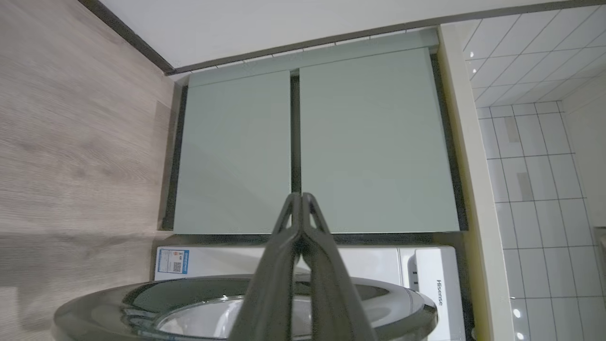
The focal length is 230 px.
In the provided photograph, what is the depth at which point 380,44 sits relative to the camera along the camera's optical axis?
2.051 feet

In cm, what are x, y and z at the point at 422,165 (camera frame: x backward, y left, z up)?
(-53.8, -28.5, -0.1)

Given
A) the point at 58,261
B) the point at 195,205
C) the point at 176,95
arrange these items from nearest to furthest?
the point at 58,261 → the point at 195,205 → the point at 176,95

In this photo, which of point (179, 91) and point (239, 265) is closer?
point (239, 265)

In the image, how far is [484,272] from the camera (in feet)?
1.437

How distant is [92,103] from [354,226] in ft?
2.382

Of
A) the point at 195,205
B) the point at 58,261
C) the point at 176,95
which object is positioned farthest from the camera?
the point at 176,95

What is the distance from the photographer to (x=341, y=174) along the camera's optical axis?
0.583 meters

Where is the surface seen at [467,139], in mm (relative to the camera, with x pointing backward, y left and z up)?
(-498, -365, 56)

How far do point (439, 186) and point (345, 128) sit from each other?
26.1 centimetres

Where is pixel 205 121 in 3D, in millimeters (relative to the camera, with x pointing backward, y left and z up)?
(-723, 304, 137)

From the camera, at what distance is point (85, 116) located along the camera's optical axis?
546 millimetres

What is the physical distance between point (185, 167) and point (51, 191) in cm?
30.2

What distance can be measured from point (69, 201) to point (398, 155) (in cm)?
77.2

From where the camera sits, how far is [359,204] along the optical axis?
1.832 feet

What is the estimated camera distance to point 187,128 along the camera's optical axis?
2.423 feet

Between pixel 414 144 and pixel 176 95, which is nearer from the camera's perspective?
pixel 414 144

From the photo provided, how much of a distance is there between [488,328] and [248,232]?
55.7cm

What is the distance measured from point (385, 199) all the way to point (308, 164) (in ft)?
0.683

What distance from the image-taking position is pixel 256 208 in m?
0.620

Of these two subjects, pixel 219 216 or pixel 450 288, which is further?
pixel 219 216

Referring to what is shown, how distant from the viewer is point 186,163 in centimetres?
71.0

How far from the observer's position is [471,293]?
479 millimetres
